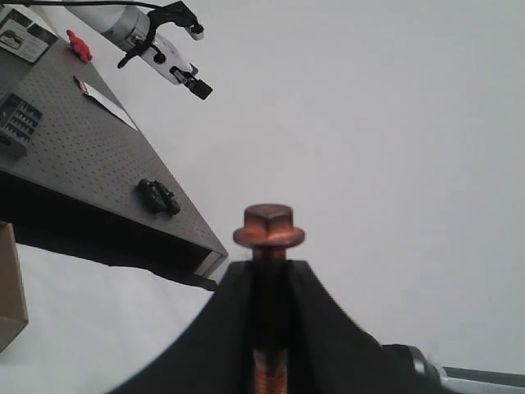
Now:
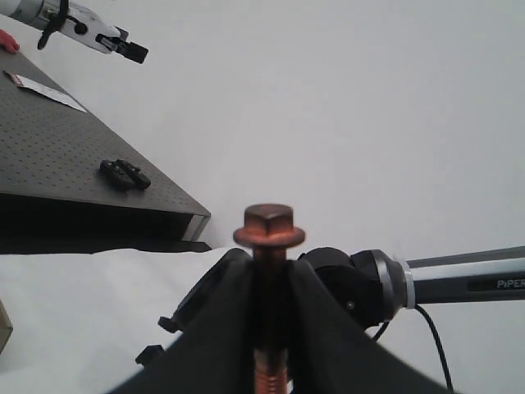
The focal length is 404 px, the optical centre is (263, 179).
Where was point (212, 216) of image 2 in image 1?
[229, 257]
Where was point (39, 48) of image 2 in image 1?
[119, 66]
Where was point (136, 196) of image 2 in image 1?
[164, 220]
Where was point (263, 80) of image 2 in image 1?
[309, 140]
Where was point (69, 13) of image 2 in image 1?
[153, 43]
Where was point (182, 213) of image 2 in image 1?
[201, 247]
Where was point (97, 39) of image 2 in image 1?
[170, 71]
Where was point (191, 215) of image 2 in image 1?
[209, 251]
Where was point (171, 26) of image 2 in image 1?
[235, 71]
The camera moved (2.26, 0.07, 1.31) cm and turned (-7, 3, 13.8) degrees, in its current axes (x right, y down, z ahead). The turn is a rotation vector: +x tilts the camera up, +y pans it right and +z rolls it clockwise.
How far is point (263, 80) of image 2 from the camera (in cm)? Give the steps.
Same point in image 1: (309, 140)
Lens distortion: small
Corrected for the turn = (309, 140) rotated by (7, -3, -13.8) degrees = (272, 82)
Parallax in x = 272 − 263 = 9 px, too small to triangulate
Estimated depth ≈ 98.7 cm
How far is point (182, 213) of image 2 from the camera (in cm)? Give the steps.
Same point in image 1: (201, 247)
Lens distortion: small
Corrected for the turn = (201, 247) rotated by (7, -3, -13.8) degrees = (193, 213)
Parallax in x = 193 − 182 = 11 px
Pixels from centre = 193 − 263 = -70 px
Depth = (focal length × move right − pixels from centre × move ahead) / parallax = (404 × 2.26 − (-70) × 1.31) / 11 = (913.04 − (-91.7)) / 11 = 1004.74 / 11 = 91.3 cm
